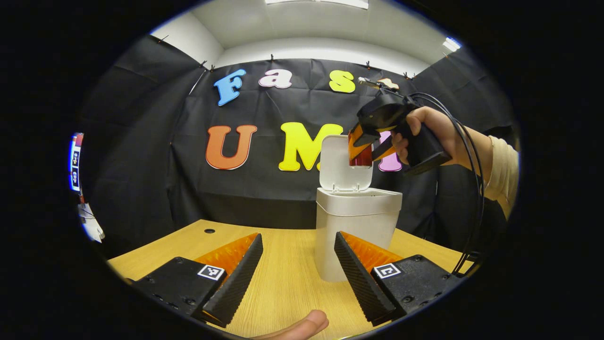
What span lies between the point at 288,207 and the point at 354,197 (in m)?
0.487

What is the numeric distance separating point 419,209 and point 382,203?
2.457 ft

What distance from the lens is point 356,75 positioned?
0.818 m

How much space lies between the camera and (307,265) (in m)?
0.380

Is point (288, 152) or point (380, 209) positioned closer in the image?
point (380, 209)

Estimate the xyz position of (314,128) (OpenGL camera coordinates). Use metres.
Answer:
(0.070, 0.269, -0.774)

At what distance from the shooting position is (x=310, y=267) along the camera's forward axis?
0.371 m

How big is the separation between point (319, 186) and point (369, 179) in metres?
0.307

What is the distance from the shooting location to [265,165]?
738 millimetres

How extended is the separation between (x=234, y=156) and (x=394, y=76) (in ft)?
4.538

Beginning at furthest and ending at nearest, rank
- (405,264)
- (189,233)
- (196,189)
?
(196,189) → (189,233) → (405,264)

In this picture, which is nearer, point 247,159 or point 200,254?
point 200,254

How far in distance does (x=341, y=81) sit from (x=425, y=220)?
46.57 inches

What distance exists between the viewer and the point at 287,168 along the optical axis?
0.740 metres

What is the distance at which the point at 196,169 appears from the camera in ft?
2.229

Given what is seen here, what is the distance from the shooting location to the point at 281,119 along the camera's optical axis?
76.9 cm

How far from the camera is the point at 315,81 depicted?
80.7 cm

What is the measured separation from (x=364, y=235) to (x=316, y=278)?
20.3 cm

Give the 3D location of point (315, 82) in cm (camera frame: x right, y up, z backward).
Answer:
(9.3, 65.2, -80.6)

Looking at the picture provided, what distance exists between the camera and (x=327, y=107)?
0.795m

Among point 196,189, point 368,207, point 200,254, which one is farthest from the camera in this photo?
point 196,189

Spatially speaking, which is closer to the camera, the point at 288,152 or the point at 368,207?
the point at 368,207

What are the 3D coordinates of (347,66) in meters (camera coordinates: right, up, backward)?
(0.349, 0.901, -0.822)
